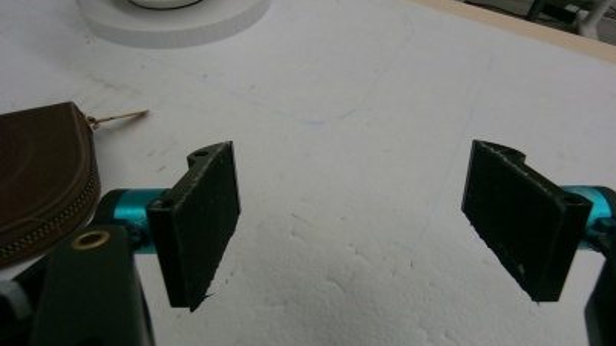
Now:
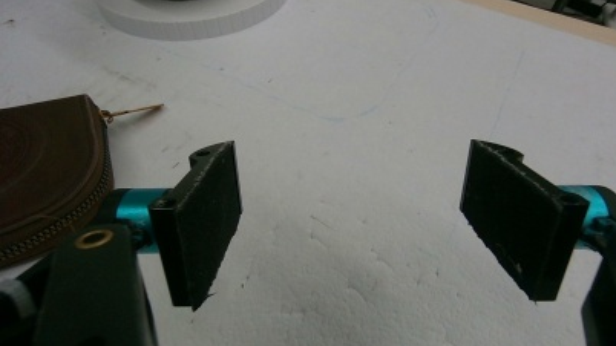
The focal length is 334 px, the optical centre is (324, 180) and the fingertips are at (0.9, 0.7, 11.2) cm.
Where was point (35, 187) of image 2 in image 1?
[23, 191]
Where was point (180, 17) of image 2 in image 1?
[163, 26]
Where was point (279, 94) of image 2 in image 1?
[262, 99]
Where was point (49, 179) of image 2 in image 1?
[37, 184]
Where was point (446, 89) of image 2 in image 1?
[421, 93]
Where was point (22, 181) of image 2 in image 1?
[9, 186]
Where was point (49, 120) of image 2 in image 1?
[36, 126]
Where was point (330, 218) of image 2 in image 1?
[310, 215]
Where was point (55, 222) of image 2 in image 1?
[43, 225]
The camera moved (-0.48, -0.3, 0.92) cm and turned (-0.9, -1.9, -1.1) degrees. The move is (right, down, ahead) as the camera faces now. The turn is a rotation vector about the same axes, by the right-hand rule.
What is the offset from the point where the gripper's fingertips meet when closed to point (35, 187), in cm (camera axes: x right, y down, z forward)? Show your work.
In image 1: (23, 191)
Lens distortion: small
Without the rotation = (23, 191) rotated by (0.9, 1.9, 1.1) degrees = (42, 180)
Shift in x = 42 − 35 = 7 px, too small to triangulate
Depth ≈ 14.5 cm
Right of the camera ≈ -12.7 cm
Down from the camera ≈ 0.3 cm
Offset = (right, down, depth) − fingertips = (-12.7, 0.3, 14.5) − (0.9, 0.7, 11.2) = (-13.6, -0.4, 3.3) cm
Would the fingertips close on that exact spot? no
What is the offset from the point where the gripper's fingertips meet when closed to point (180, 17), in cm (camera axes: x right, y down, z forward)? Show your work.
In image 1: (163, 26)
Lens distortion: small
Without the rotation = (163, 26) rotated by (0.9, 1.9, 1.1) degrees = (178, 19)
Shift in x = 178 − 180 = -2 px, too small to triangulate
Depth ≈ 25.3 cm
Right of the camera = (x − centre x) × depth / focal length = (180 − 324) × 25.3 / 334 = -10.9 cm
Down from the camera = (y − centre y) × depth / focal length = (17 − 180) × 25.3 / 334 = -12.3 cm
Offset = (right, down, depth) − fingertips = (-10.9, -12.3, 25.3) − (0.9, 0.7, 11.2) = (-11.8, -13.0, 14.1) cm
Would the fingertips close on that exact spot? no
